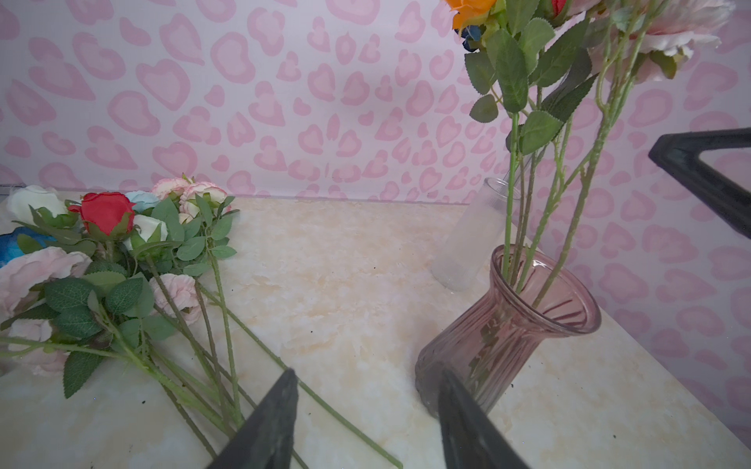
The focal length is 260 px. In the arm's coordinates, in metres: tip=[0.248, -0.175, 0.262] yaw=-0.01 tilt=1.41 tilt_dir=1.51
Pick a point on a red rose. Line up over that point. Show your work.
Red rose: at (103, 209)
Where the gripper would land: below the image
Offset right in the image ≈ -0.279 m
Offset up in the image ≈ 0.227 m
Image right, in the arm's axes = (cos(yaw), sin(yaw)) = (cos(-0.01), sin(-0.01)) = (1.000, -0.010)
Image up, in the arm's axes = (-sin(yaw), cos(yaw)) = (0.010, 1.000)
Move = offset right * image right + offset up * image up = -0.279 * (1.000, -0.010) + 0.227 * (0.010, 1.000) = (-0.277, 0.230) m
New position = tip + move = (0.248, -0.175) + (-0.277, 0.230) = (-0.029, 0.055) m
Length of the move = sqrt((-0.277)^2 + 0.230^2) = 0.360 m
Lined up before the move (within 0.02 m)? 0.360 >= 0.02, so no
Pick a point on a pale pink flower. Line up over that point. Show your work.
Pale pink flower: at (58, 261)
Where the gripper would land: below the image
Offset right in the image ≈ -0.288 m
Offset up in the image ≈ 0.168 m
Image right, in the arm's axes = (cos(yaw), sin(yaw)) = (cos(-0.01), sin(-0.01)) = (1.000, -0.010)
Image up, in the arm's axes = (-sin(yaw), cos(yaw)) = (0.010, 1.000)
Move = offset right * image right + offset up * image up = -0.288 * (1.000, -0.010) + 0.168 * (0.010, 1.000) = (-0.286, 0.171) m
New position = tip + move = (0.248, -0.175) + (-0.286, 0.171) = (-0.038, -0.004) m
Length of the move = sqrt((-0.286)^2 + 0.171^2) = 0.333 m
Lined up before the move (within 0.02 m)? 0.333 >= 0.02, so no
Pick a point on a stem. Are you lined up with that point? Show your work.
Stem: at (353, 428)
Where the gripper would land: below the image
Offset right in the image ≈ 0.055 m
Offset up in the image ≈ 0.075 m
Image right, in the arm's axes = (cos(yaw), sin(yaw)) = (cos(-0.01), sin(-0.01)) = (1.000, -0.010)
Image up, in the arm's axes = (-sin(yaw), cos(yaw)) = (0.010, 1.000)
Move = offset right * image right + offset up * image up = 0.055 * (1.000, -0.010) + 0.075 * (0.010, 1.000) = (0.056, 0.074) m
New position = tip + move = (0.248, -0.175) + (0.056, 0.074) = (0.304, -0.101) m
Length of the move = sqrt(0.056^2 + 0.074^2) = 0.093 m
Lined up (within 0.02 m)? 0.093 >= 0.02, so no
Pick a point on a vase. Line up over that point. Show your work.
Vase: at (483, 347)
Where the gripper would land: below the image
Offset right in the image ≈ 0.160 m
Offset up in the image ≈ 0.106 m
Image right, in the arm's axes = (cos(yaw), sin(yaw)) = (cos(-0.01), sin(-0.01)) = (1.000, -0.010)
Image up, in the arm's axes = (-sin(yaw), cos(yaw)) = (0.010, 1.000)
Move = offset right * image right + offset up * image up = 0.160 * (1.000, -0.010) + 0.106 * (0.010, 1.000) = (0.161, 0.104) m
New position = tip + move = (0.248, -0.175) + (0.161, 0.104) = (0.409, -0.071) m
Length of the move = sqrt(0.161^2 + 0.104^2) = 0.192 m
Lined up before the move (within 0.02 m)? 0.192 >= 0.02, so no
